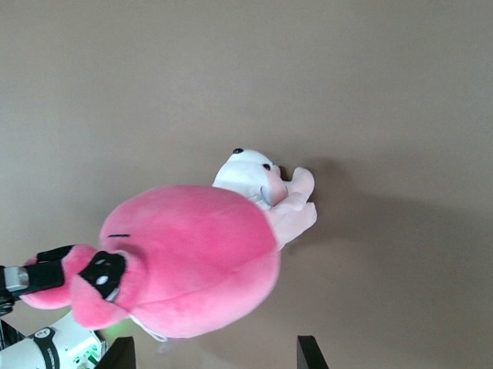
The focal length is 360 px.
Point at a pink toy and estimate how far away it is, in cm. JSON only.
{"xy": [186, 261], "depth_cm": 25.4}
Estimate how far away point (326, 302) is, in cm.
59.1
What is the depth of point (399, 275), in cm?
51.4
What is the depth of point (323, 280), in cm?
58.4
